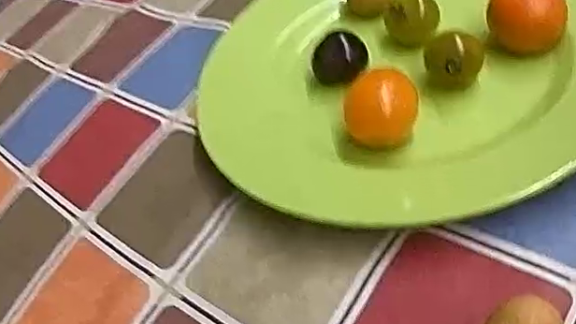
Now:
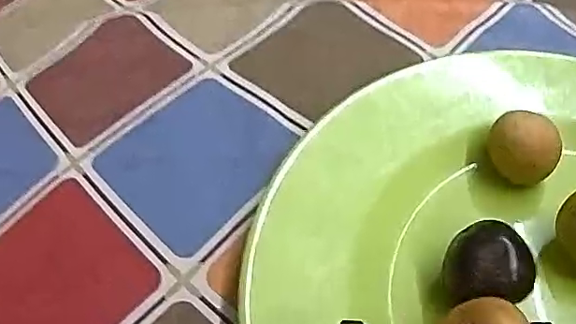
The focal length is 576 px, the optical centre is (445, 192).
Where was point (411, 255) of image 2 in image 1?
[301, 65]
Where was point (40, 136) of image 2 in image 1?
[84, 87]
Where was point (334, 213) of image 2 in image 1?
[250, 53]
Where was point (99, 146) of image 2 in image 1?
[121, 78]
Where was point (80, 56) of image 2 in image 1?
[103, 41]
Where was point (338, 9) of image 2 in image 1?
out of view
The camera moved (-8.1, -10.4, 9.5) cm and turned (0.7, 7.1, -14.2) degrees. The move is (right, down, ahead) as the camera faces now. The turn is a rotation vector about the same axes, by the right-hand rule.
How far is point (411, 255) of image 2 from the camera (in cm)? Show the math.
Same point in image 1: (301, 65)
Lens distortion: too large to triangulate
Depth ≈ 18.6 cm
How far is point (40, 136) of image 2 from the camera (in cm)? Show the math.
Same point in image 1: (84, 87)
Lens distortion: too large to triangulate
Depth ≈ 20.1 cm
